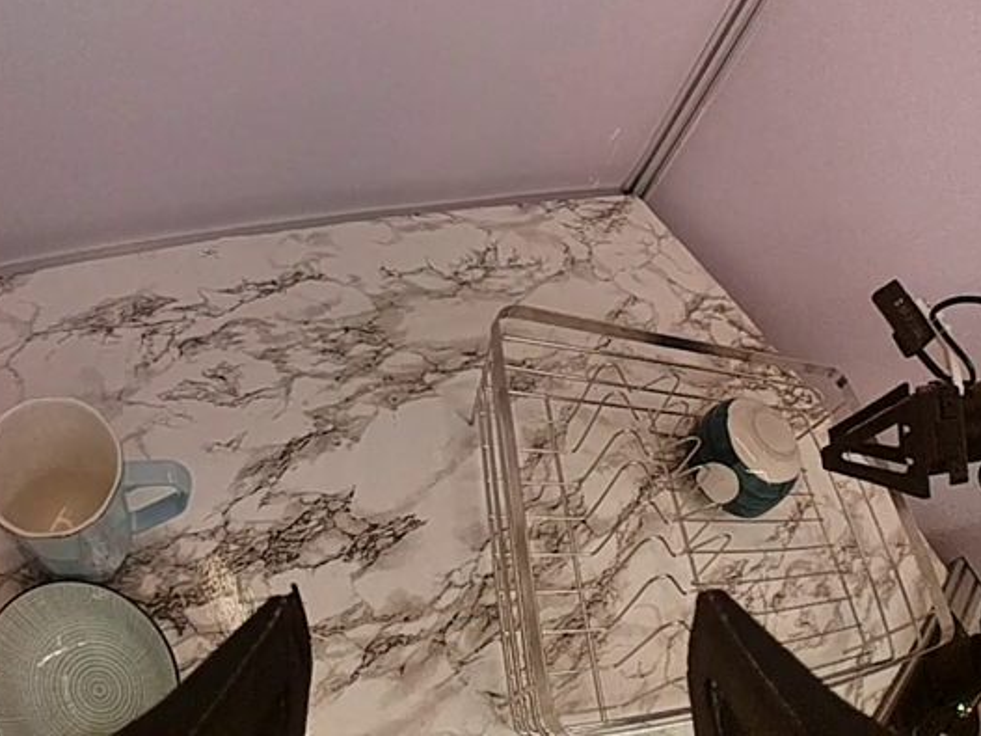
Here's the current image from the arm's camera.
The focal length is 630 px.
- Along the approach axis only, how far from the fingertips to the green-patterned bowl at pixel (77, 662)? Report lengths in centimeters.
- That'd be 9.2 cm.
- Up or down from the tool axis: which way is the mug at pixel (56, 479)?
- It's down in the gripper's frame.
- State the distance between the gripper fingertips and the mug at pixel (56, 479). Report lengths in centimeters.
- About 32.7 cm.
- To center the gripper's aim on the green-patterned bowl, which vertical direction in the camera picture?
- The gripper should go down.
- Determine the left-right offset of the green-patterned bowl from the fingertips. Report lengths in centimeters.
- From here, 24.0 cm left.
